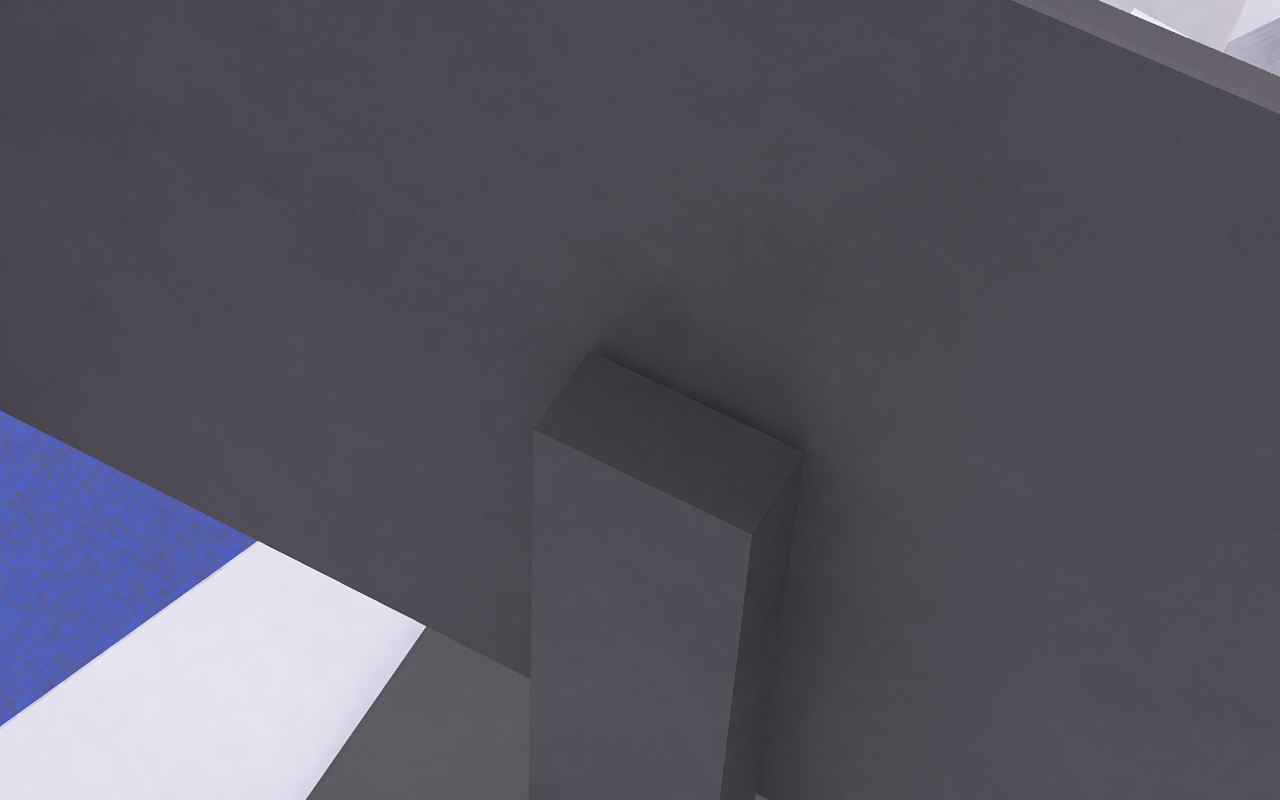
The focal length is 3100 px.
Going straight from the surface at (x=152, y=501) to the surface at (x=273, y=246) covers 48 in.
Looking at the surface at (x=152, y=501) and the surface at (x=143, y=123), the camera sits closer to the surface at (x=143, y=123).
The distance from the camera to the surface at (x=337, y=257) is 29 in.
